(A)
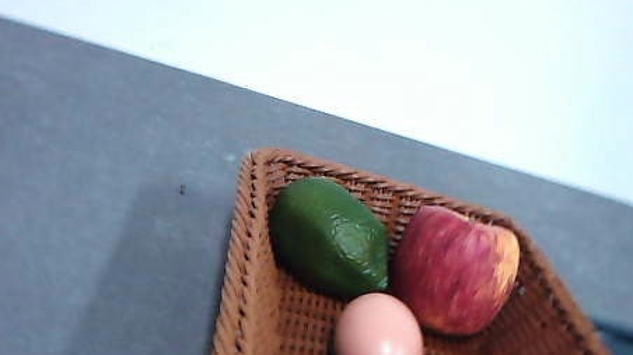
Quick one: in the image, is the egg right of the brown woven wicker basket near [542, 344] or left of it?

left

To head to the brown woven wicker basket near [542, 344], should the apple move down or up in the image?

down

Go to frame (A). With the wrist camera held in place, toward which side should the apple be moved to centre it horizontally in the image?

left

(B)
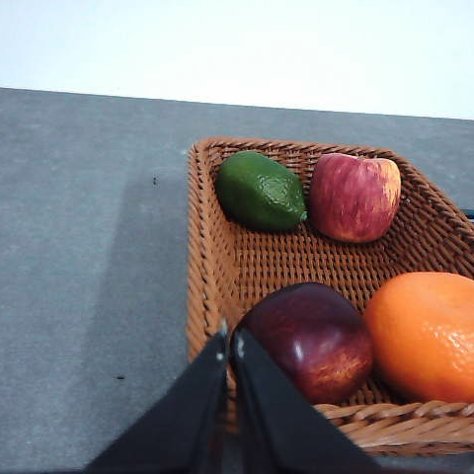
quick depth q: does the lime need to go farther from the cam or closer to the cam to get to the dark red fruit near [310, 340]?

closer

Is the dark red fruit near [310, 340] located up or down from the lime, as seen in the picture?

down

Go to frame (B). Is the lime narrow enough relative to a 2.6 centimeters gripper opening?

no

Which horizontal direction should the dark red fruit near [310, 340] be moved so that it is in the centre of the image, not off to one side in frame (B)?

left

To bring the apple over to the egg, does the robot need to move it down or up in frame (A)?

down

